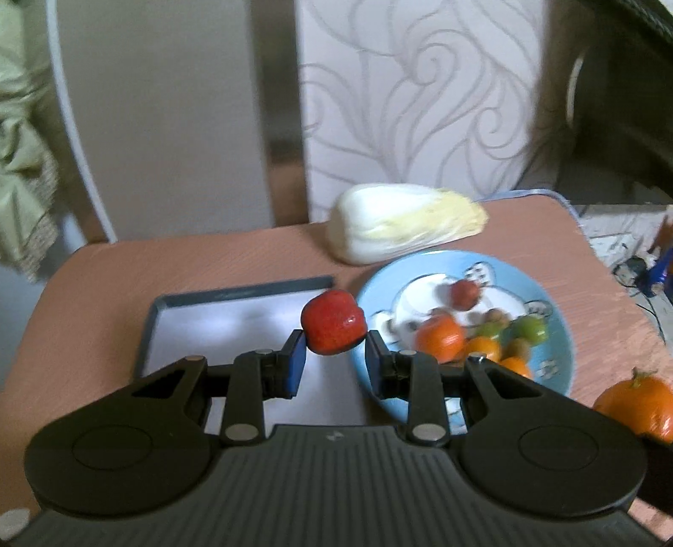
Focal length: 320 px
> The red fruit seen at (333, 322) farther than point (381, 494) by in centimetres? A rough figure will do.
10 cm
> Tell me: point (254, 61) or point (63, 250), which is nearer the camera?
point (254, 61)
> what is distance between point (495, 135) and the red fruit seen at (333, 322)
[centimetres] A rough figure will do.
49 cm
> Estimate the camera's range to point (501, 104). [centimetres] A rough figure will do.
42 cm
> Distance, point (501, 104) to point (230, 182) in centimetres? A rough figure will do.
44 cm
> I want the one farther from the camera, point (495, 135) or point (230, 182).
point (495, 135)
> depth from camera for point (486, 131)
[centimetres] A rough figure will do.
45 cm
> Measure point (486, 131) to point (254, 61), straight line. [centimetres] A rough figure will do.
38 cm
